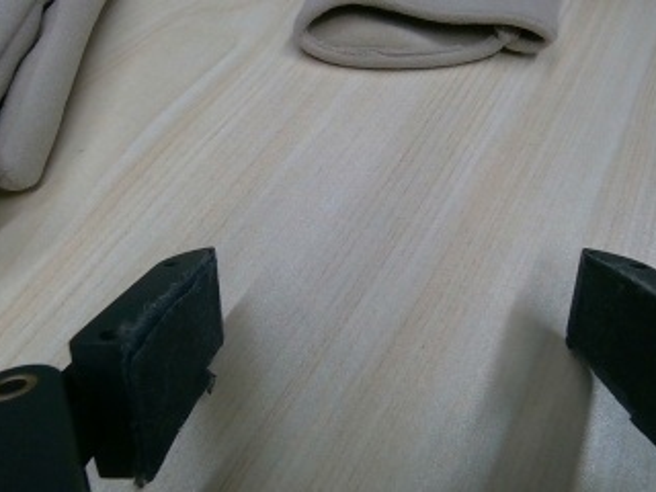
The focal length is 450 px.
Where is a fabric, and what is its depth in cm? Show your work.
Location: (355, 33)
Endpoints: (296, 33), (556, 33)
Span in pixels = 556 - 296 = 260 px
Real span ~ 8.5 cm
Distance from the camera = focal length * real span / span in pixels = 450 * 8.5 / 260 = 14.7 cm
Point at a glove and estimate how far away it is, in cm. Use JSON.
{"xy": [3, 46], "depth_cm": 12.3}
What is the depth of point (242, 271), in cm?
11.1
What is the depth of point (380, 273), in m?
0.111
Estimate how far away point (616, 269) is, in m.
0.074
